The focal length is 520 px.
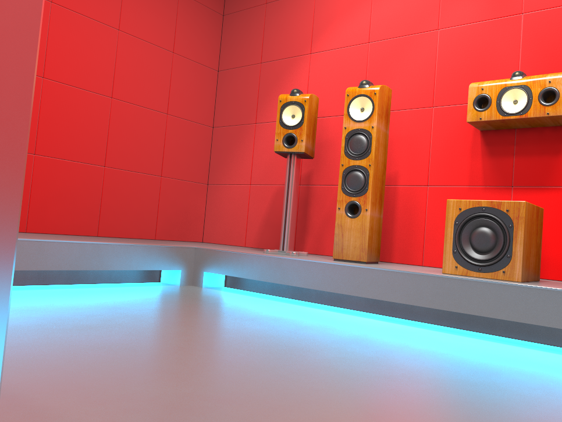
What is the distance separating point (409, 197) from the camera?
328cm

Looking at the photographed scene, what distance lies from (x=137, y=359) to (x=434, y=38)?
108 inches

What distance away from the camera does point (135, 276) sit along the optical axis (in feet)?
10.6

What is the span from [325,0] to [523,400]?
10.7 feet

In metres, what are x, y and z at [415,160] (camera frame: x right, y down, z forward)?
(0.85, -0.32, 3.27)

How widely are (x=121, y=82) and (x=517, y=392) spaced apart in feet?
10.9

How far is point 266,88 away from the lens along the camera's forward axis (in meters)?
4.14

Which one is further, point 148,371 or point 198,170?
point 198,170

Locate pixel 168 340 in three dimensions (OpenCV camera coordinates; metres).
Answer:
(-0.36, 0.42, 1.68)

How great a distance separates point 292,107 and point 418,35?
96 cm

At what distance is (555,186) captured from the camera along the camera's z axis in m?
2.75

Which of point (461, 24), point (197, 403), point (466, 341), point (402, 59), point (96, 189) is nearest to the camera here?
point (197, 403)

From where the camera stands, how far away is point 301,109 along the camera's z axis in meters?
3.21

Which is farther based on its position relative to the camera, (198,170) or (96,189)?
(198,170)

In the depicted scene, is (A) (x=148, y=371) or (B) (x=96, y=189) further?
(B) (x=96, y=189)

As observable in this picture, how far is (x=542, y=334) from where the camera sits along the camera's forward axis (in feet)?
7.23

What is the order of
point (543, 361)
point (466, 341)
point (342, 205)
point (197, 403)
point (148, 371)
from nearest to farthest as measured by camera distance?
point (197, 403) → point (148, 371) → point (543, 361) → point (466, 341) → point (342, 205)

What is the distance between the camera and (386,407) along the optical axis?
3.85ft

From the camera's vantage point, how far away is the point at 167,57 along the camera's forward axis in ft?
13.4

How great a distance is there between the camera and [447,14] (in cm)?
323

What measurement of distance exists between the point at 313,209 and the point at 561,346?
1933 mm

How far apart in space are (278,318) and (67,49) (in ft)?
7.83

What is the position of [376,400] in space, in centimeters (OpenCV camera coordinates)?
(23, 45, 122)
